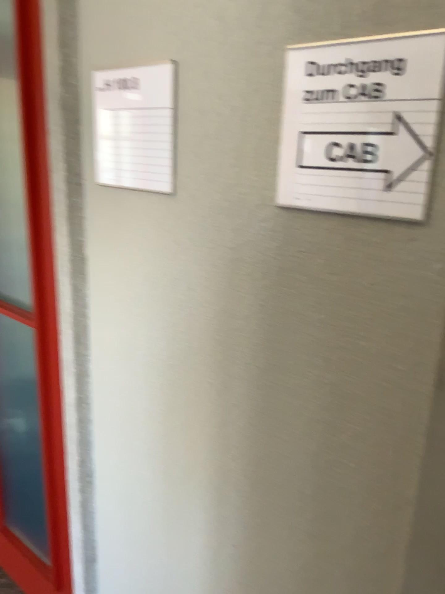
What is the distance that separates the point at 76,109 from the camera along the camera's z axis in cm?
98

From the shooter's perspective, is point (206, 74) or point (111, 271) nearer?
point (206, 74)

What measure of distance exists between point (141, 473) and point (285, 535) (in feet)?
1.26

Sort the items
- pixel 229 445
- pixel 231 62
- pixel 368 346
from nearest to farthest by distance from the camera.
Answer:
pixel 368 346 → pixel 231 62 → pixel 229 445

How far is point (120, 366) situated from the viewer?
1.06 m

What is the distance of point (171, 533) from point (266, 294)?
2.01ft

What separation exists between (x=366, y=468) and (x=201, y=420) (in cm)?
33

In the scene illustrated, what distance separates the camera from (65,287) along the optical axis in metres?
1.08

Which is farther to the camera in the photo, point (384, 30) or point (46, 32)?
point (46, 32)

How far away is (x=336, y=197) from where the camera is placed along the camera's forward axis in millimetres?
664

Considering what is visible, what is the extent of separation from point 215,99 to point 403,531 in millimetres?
693

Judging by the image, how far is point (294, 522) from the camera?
0.82m

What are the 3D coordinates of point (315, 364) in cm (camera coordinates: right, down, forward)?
(14, 11, 74)

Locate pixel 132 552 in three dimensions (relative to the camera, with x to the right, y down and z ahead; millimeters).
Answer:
(-212, 619, 1164)

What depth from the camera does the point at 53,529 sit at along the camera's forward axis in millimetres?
1480

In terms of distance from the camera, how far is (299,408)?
0.77 metres

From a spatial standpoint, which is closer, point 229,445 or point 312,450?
point 312,450

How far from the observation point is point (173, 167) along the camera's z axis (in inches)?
33.6

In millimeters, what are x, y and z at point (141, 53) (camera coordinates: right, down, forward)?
(-140, -414, 859)

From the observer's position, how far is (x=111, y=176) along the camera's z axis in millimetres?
964

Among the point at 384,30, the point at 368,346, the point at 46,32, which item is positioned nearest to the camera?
the point at 384,30

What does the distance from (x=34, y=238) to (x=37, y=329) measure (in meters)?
0.23

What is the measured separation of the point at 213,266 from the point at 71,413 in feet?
1.93
